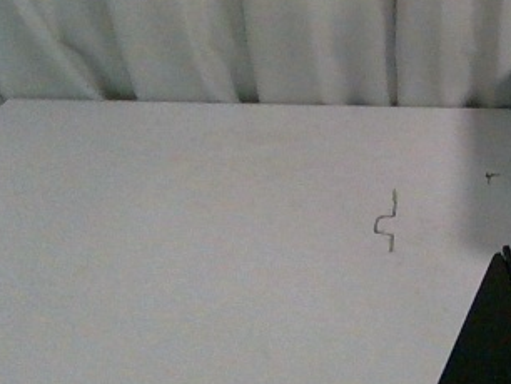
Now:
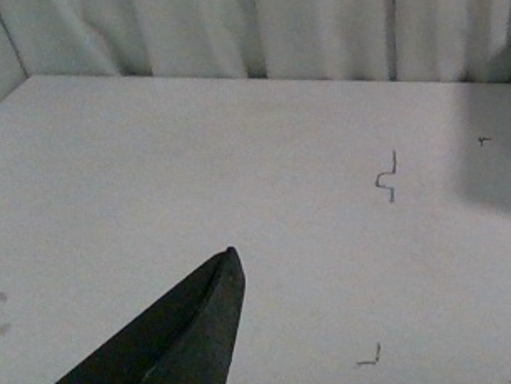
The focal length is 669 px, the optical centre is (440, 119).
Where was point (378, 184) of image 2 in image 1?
[376, 229]
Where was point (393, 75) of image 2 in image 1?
[393, 100]
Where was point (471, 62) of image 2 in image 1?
[478, 85]
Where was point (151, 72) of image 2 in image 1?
[134, 96]
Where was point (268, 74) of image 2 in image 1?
[259, 98]
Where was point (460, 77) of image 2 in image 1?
[465, 102]
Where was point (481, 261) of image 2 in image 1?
hidden
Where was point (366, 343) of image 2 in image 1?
out of view
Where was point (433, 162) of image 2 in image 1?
[436, 203]
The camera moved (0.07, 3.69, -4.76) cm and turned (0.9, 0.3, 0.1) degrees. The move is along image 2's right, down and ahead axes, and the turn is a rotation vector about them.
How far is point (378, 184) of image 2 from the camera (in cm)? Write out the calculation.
Same point in image 1: (376, 229)
Lens distortion: small
With the camera's turn undone = (376, 229) rotated by (-0.9, -0.3, -0.1) degrees = (372, 240)
Disparity in y = 240 − 184 = 56 px
Pixels from centre = 240 − 119 = 121 px
Depth = (focal length × move down − pixels from centre × move ahead) / disparity = (669 × 3.69 − 121 × (-4.76)) / 56 = (2468.61 − (-575.96)) / 56 = 3044.57 / 56 = 54.4 cm
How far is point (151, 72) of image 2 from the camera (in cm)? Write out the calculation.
Same point in image 1: (134, 96)
Lens distortion: small
With the camera's turn undone = (134, 96) rotated by (-0.9, -0.3, -0.1) degrees = (130, 107)
Disparity in y = 107 − 72 = 35 px
Pixels from centre = 107 − 119 = -12 px
Depth = (focal length × move down − pixels from centre × move ahead) / disparity = (669 × 3.69 − (-12) × (-4.76)) / 35 = (2468.61 − 57.12) / 35 = 2411.49 / 35 = 68.9 cm
